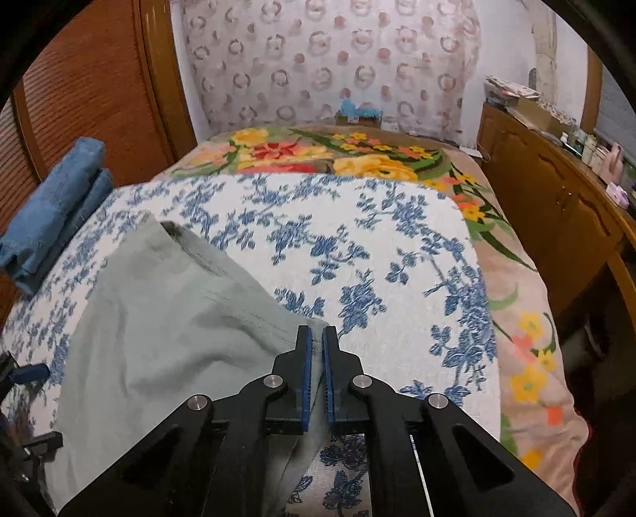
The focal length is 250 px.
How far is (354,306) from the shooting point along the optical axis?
15.7 cm

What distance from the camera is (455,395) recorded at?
0.113 m

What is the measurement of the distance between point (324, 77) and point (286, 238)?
1801 millimetres

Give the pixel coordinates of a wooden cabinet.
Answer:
[557,207]

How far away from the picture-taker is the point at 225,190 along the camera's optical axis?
25.9 centimetres

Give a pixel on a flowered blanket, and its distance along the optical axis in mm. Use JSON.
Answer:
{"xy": [318, 153], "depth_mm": 990}

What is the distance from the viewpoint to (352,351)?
137mm

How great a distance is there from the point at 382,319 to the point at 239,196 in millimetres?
192

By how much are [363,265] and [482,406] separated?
0.416 ft

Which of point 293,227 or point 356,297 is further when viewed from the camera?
point 293,227

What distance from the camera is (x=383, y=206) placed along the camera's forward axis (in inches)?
8.80

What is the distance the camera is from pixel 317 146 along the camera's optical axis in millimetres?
1039

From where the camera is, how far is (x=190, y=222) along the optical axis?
0.742ft

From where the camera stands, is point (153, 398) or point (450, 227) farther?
point (450, 227)

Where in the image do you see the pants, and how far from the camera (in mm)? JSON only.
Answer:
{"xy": [167, 325], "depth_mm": 137}

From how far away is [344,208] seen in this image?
0.727 feet

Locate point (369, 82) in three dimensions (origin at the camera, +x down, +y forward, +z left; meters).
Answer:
(-1.328, 1.351, -0.350)

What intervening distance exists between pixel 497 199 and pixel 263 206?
5.520 ft

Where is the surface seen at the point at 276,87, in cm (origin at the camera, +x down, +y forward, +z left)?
(-138.6, 148.1, 32.7)

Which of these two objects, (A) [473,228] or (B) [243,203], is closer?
(B) [243,203]
